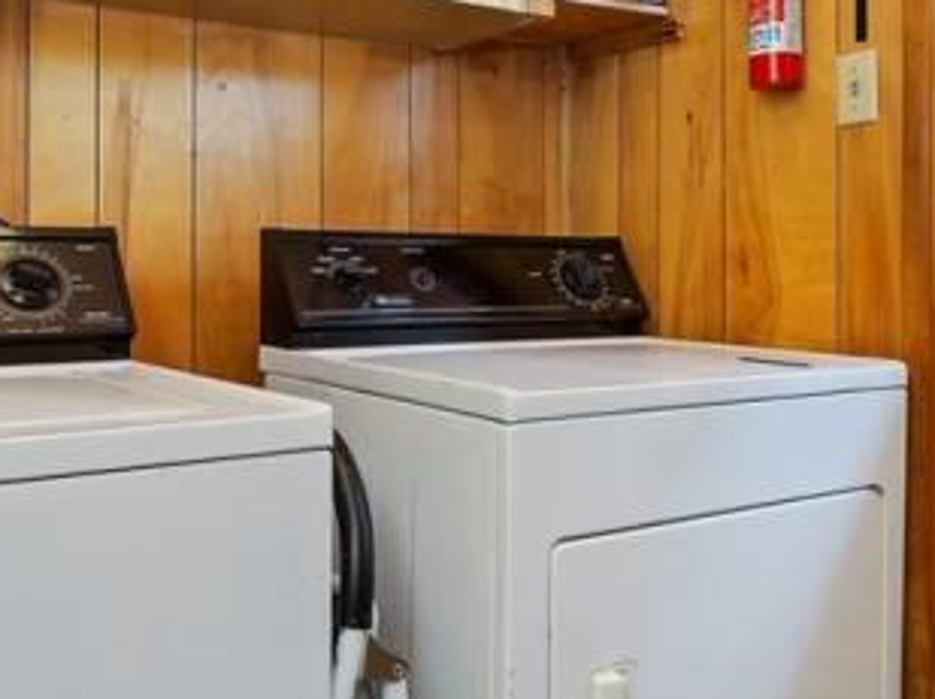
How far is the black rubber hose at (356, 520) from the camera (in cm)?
128.7
